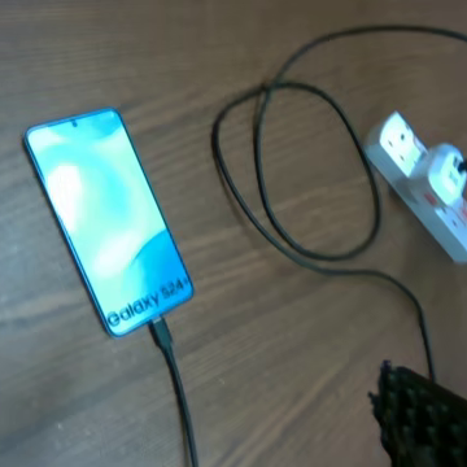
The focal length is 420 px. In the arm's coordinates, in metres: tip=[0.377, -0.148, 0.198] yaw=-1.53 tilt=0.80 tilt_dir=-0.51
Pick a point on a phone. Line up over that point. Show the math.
Phone: at (81, 148)
Going straight down, the gripper lands at: (30, 341)
Error right in the image ≈ 0.022 m
Error up in the image ≈ 0.134 m
Image right, in the arm's axes = (cos(yaw), sin(yaw)) = (cos(-1.53), sin(-1.53)) = (0.041, -0.999)
Image up, in the arm's axes = (-sin(yaw), cos(yaw)) = (0.999, 0.041)
Move = error right × image right + error up × image up = 0.022 × (0.041, -0.999) + 0.134 × (0.999, 0.041) = (0.135, -0.016) m
Target = tip + move = (0.377, -0.148) + (0.135, -0.016) = (0.512, -0.164) m
Length of the move = √(0.135² + (-0.016)²) = 0.136 m
Lined up before moving (within 0.02 m)? 0.136 ≥ 0.02, so no
